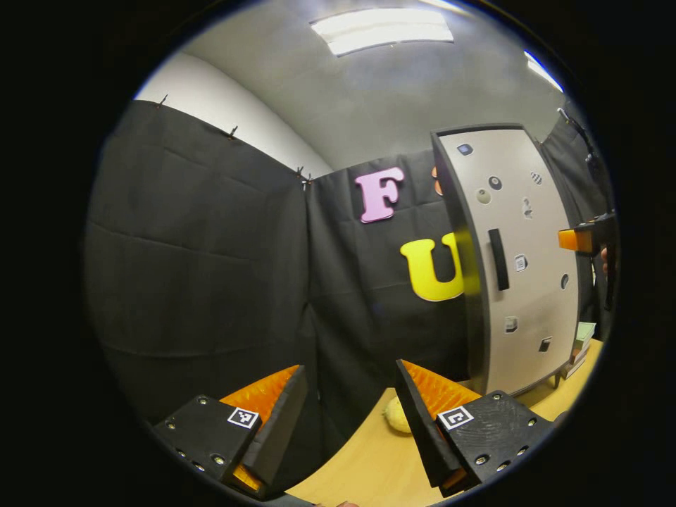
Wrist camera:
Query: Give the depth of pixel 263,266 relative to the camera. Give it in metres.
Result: Roughly 1.268 metres.
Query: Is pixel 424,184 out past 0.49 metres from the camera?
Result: Yep.
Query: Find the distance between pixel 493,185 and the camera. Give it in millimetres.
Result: Depth: 504 millimetres.
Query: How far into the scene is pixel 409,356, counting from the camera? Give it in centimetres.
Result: Estimated at 92.0 centimetres.
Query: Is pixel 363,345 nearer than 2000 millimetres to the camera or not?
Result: Yep.
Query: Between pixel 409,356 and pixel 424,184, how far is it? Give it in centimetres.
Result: Straight line: 103.7 centimetres.
